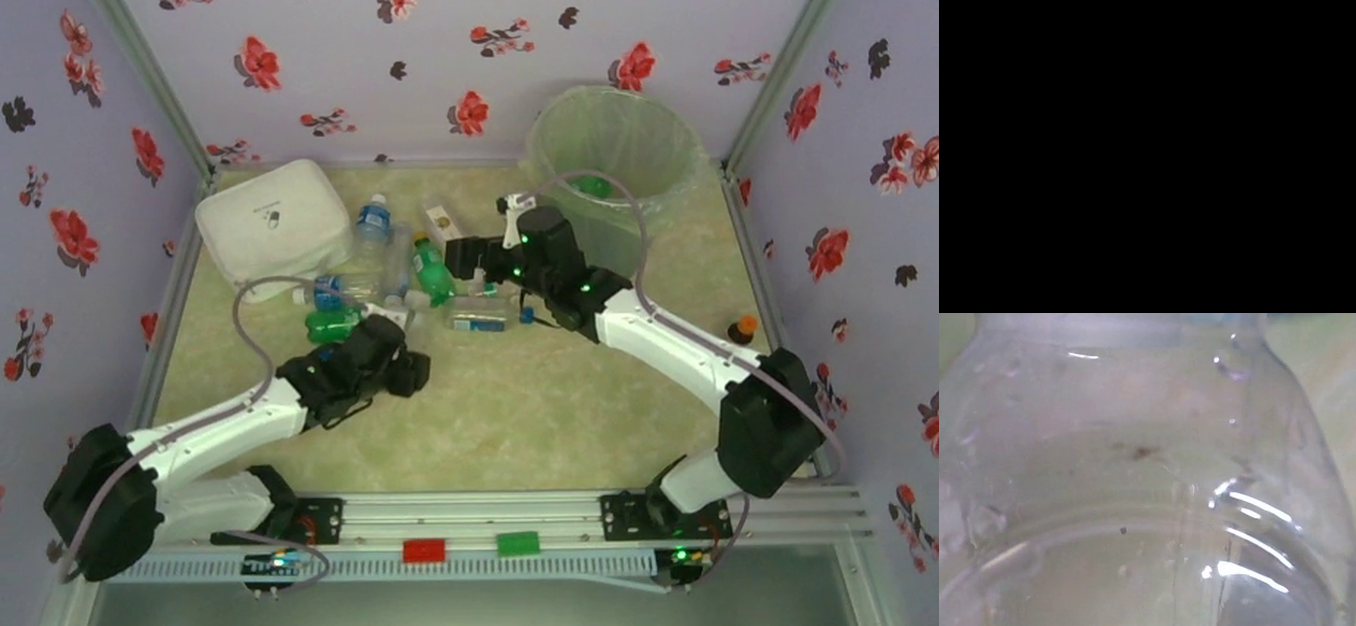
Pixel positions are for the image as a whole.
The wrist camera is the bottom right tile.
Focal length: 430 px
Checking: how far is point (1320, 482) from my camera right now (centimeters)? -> 21.7 centimeters
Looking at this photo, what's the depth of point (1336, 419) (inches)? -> 9.1 inches
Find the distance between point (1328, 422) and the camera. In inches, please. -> 9.0 inches
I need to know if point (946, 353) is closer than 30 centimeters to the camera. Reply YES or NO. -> YES
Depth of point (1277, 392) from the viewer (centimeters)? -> 22.0 centimeters
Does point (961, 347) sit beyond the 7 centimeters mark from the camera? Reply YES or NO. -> YES
